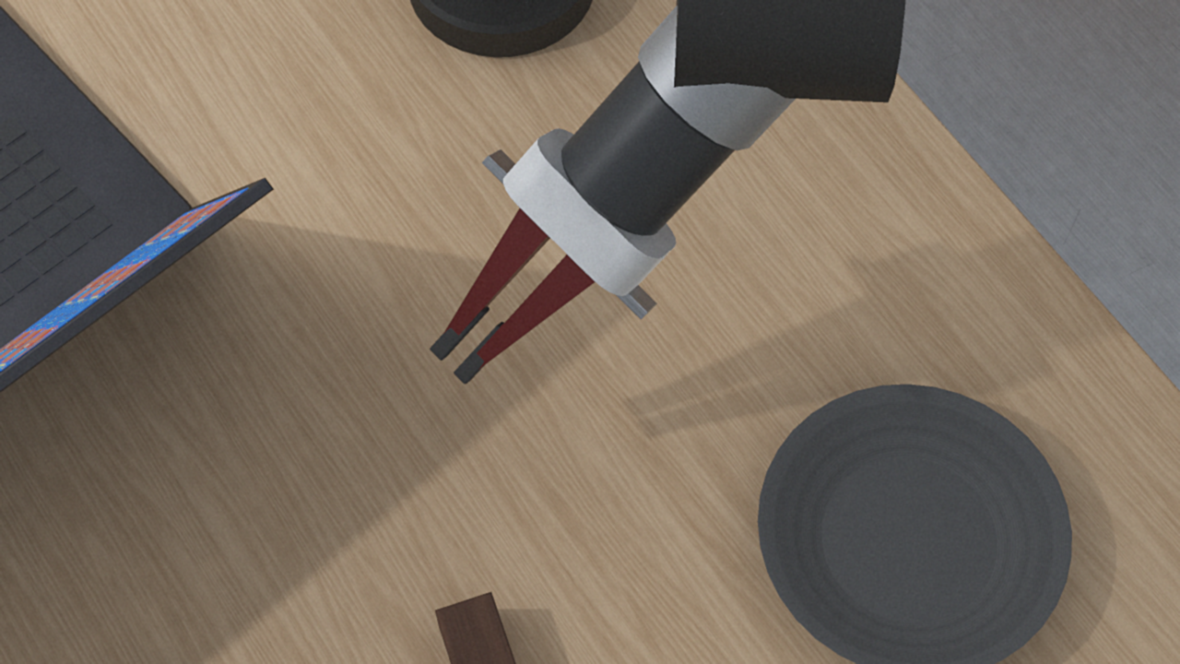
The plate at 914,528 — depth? approximately 1137 mm
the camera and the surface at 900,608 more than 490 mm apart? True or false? true
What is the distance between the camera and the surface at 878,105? approximately 1276 mm
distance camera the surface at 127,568 approximately 1131 mm
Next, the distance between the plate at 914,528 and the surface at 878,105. approximately 302 mm
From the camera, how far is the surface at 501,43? approximately 1275 mm
